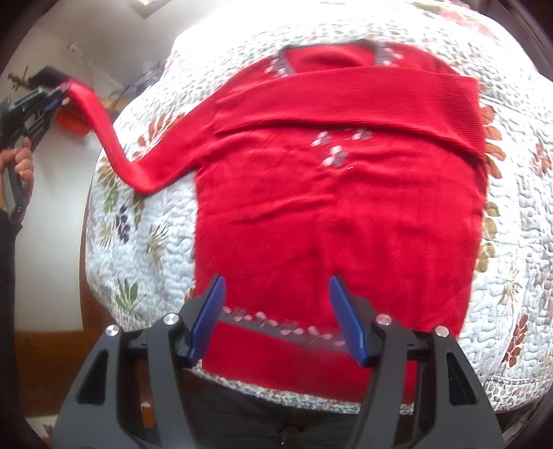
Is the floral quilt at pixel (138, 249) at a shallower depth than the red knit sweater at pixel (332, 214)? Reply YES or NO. NO
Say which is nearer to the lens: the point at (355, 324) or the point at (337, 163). the point at (355, 324)
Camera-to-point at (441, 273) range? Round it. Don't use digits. nineteen centimetres
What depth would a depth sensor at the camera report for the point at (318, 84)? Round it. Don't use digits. twenty-six centimetres
